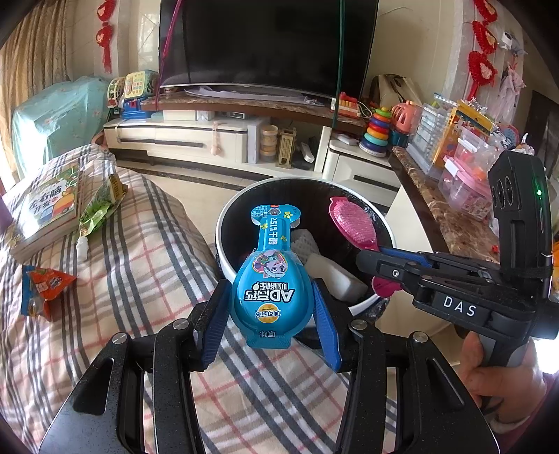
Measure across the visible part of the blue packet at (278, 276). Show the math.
Physical span ≈ 3.9 cm
Opposite edges: (236, 278), (308, 275)
Apparent span = √((308 - 236)² + (278 - 275)²) = 72 px
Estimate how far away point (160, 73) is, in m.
0.885
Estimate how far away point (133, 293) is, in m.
0.173
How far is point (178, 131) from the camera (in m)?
1.047
